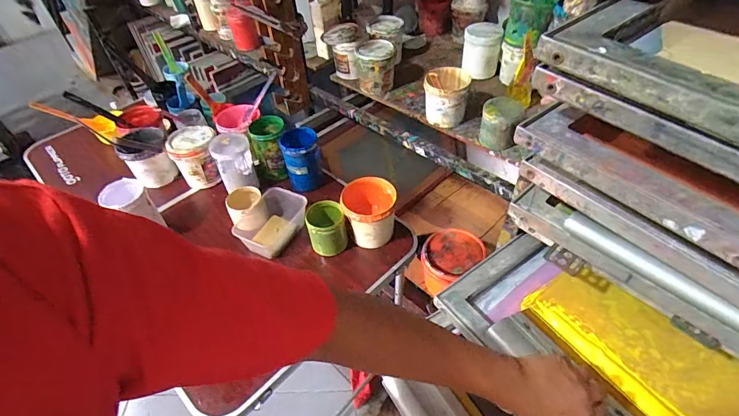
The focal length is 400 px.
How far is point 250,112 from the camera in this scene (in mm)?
1138

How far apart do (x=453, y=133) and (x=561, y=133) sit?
664 millimetres

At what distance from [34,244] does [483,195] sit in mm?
1730

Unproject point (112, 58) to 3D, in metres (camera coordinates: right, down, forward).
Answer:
(-1.396, -0.808, 2.150)

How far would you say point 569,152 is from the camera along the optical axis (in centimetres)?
44.2

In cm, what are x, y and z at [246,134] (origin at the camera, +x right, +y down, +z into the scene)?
(-33.1, -19.8, 106.3)

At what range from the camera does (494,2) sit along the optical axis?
4.345 feet

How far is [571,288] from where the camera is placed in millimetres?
666

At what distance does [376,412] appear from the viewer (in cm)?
133.1

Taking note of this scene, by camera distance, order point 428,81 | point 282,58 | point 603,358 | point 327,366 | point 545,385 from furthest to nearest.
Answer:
point 327,366 > point 282,58 > point 428,81 > point 603,358 > point 545,385

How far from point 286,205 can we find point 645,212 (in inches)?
30.70

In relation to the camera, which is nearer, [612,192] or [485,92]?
[612,192]

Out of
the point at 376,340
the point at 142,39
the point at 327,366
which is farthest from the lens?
the point at 142,39

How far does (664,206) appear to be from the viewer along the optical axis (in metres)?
0.381

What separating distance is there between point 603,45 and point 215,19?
4.968 ft

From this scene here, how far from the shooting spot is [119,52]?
208.8 centimetres

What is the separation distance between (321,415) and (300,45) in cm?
117.5

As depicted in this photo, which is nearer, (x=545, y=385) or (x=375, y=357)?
(x=375, y=357)

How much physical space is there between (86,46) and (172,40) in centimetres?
88.2

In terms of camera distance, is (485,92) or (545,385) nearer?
(545,385)

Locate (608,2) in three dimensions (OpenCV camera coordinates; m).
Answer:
(0.258, -0.222, 0.429)

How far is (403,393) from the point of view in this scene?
2.026ft

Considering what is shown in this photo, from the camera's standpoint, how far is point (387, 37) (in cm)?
129.1
